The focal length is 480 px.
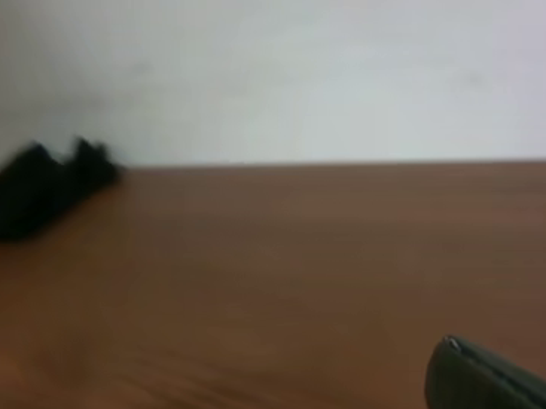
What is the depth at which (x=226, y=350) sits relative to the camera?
390 mm

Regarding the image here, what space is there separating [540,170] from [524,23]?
15.6cm

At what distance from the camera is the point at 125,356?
400mm

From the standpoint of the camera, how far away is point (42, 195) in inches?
27.69

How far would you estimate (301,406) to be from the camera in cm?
33.1

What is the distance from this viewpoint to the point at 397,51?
1.894 feet

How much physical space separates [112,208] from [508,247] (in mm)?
499

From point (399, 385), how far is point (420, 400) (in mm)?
16

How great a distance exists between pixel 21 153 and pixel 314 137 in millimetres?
581

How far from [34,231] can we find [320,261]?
0.43 m

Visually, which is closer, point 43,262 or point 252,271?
point 252,271

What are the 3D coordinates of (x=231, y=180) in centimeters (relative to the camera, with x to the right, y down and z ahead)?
(-6.2, -3.5, 69.8)

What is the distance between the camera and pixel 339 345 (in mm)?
376

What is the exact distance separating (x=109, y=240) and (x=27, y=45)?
0.47 metres

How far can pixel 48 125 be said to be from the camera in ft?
2.94

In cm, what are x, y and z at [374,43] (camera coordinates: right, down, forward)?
(11.7, -19.1, 58.4)

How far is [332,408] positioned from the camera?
0.33 metres

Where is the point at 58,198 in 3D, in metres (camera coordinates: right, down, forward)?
(-0.331, -0.008, 0.708)

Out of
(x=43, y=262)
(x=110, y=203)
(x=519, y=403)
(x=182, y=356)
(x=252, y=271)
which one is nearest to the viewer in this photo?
(x=519, y=403)

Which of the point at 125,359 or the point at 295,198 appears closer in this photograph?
the point at 125,359

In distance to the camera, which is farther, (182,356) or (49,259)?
(49,259)

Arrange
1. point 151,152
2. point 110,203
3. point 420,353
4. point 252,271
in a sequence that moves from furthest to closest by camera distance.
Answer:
point 151,152
point 110,203
point 252,271
point 420,353

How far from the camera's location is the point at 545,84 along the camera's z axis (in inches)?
21.20
